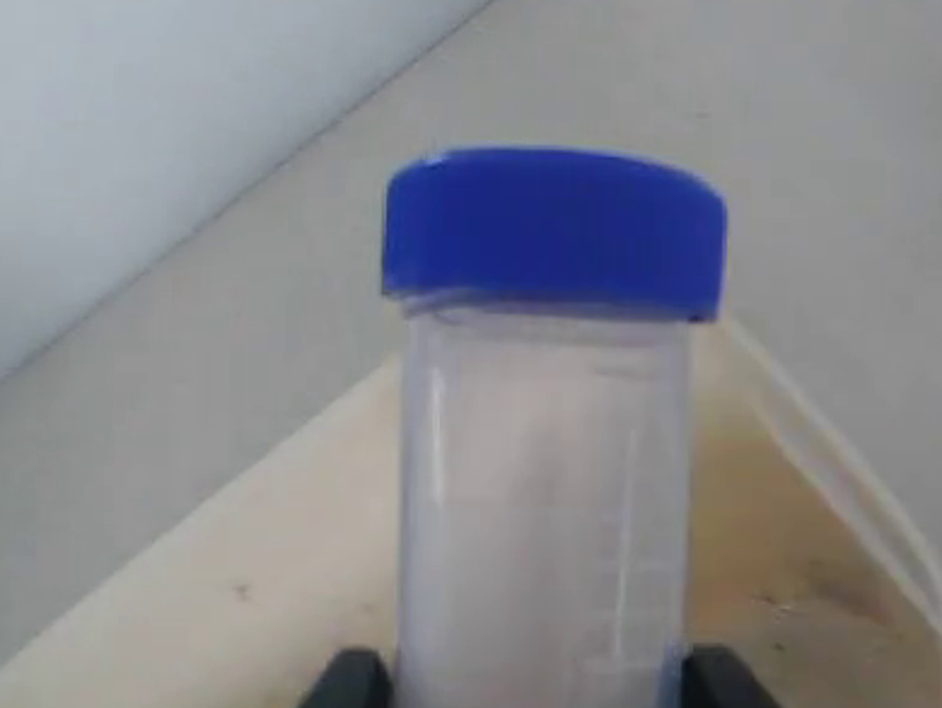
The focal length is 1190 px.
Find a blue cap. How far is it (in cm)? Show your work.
Location: (493, 225)
Endpoints: (388, 219), (723, 241)
Size in pixels = √((723 - 388)² + (241 - 219)²) = 336 px
Real size ≈ 2.8 cm
Distance from the camera = focal length · real size / size in pixels = 1190 · 2.8 / 336 = 9.9 cm
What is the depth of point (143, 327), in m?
0.747
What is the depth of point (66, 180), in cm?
71.5
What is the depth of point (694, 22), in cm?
60.9
